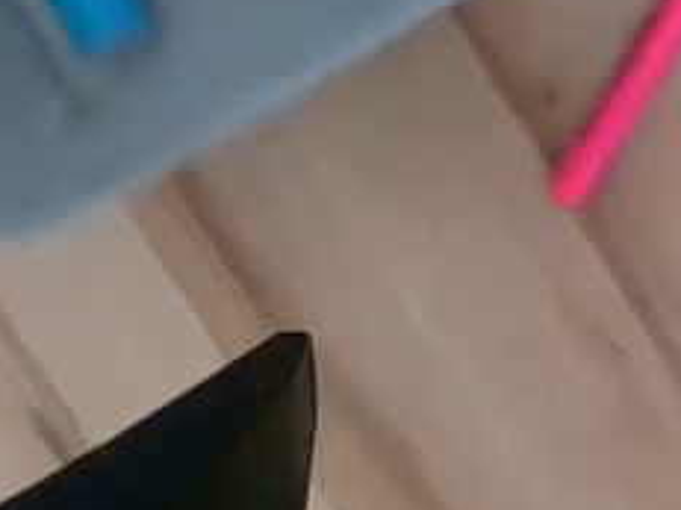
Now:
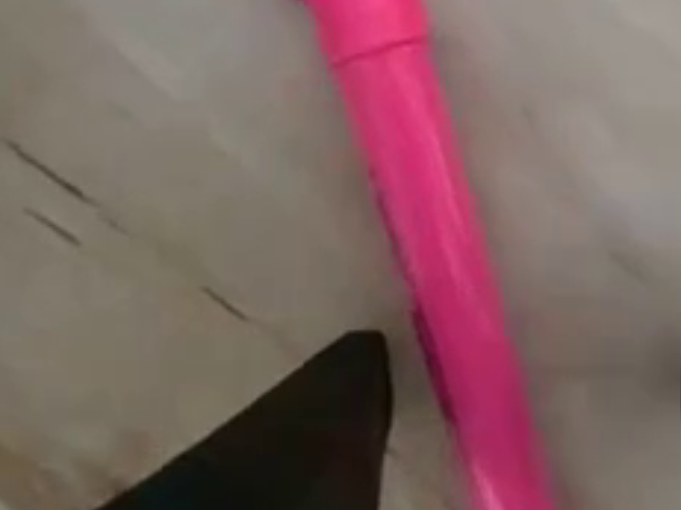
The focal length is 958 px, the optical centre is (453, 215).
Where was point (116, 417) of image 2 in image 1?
[578, 64]
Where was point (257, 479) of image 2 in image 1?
on the gripper
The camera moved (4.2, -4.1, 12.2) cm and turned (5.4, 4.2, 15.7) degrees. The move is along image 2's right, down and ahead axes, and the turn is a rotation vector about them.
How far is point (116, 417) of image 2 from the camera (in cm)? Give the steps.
Same point in image 1: (578, 64)
Lens distortion: small
Corrected for the turn = (578, 64) rotated by (-5.4, -4.2, -15.7) degrees = (474, 137)
Disparity in x = 474 - 116 = 358 px
Pixels from centre = 474 - 453 = 21 px
Depth = (focal length × move right - pixels from centre × move ahead) / disparity = (958 × 4.2 - 21 × 12.2) / 358 = (4023.6 - 256.2) / 358 = 3767.4 / 358 = 10.5 cm
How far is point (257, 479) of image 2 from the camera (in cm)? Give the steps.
Same point in image 1: it moves with the camera, so can't triangulate
Estimated depth ≈ 7.0 cm
